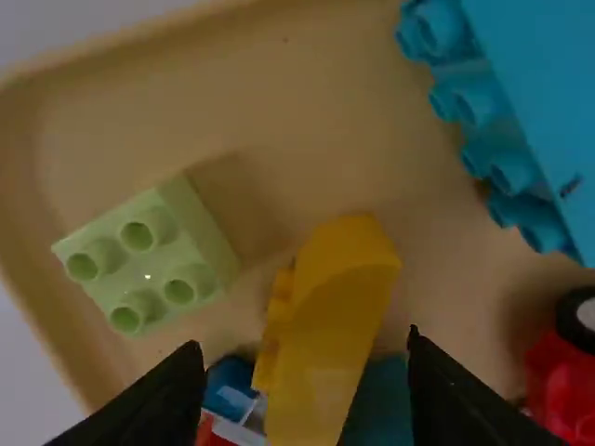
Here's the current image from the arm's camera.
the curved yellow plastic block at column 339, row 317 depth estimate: 8.1 centimetres
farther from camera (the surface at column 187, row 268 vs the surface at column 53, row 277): the surface at column 53, row 277
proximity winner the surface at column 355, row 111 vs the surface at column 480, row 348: the surface at column 355, row 111
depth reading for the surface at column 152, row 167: 9.9 centimetres
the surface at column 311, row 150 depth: 9.7 centimetres
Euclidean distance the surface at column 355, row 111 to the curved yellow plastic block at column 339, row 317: 5.2 centimetres
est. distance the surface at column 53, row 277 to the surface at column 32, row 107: 4.9 centimetres
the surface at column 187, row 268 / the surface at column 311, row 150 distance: 4.4 centimetres
